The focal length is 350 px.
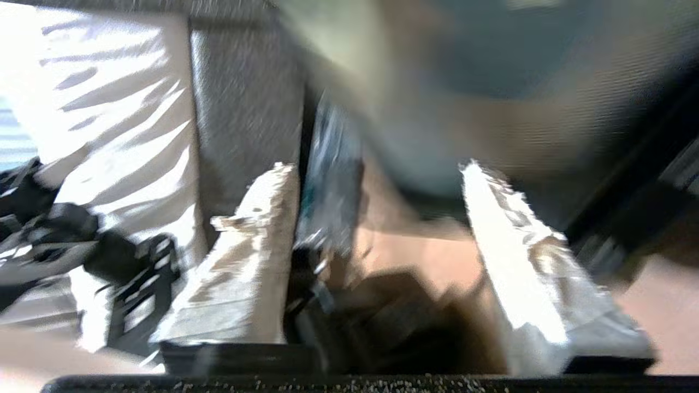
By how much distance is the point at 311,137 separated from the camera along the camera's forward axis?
2.585 feet

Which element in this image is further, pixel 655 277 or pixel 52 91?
pixel 52 91

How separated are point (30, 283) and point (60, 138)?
0.24m

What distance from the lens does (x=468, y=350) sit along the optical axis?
0.47 m

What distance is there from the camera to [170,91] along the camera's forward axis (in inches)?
24.96

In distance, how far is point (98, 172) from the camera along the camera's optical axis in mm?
644

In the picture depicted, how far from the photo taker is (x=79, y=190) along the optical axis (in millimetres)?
647

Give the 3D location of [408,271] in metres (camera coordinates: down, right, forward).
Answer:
(0.123, 0.096, 0.601)

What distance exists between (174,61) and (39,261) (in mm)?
379

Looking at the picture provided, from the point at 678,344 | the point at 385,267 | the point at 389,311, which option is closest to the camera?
the point at 678,344

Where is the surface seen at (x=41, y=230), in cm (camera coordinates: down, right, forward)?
(4.4, -44.5, 50.1)

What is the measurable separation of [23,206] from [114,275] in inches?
7.13

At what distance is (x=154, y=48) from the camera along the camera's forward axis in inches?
23.36

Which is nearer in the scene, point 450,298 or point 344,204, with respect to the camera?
point 450,298

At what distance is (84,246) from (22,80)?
0.28 m

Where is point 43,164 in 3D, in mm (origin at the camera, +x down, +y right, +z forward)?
(-50, -439, 498)

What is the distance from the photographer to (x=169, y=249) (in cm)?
65.1

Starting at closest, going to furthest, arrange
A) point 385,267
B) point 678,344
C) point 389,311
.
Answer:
1. point 678,344
2. point 389,311
3. point 385,267

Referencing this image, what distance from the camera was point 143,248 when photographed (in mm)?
634

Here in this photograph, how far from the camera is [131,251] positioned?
0.62m

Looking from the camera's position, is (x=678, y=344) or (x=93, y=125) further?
(x=93, y=125)

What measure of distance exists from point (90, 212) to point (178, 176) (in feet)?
0.55

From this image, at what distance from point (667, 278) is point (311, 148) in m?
0.65
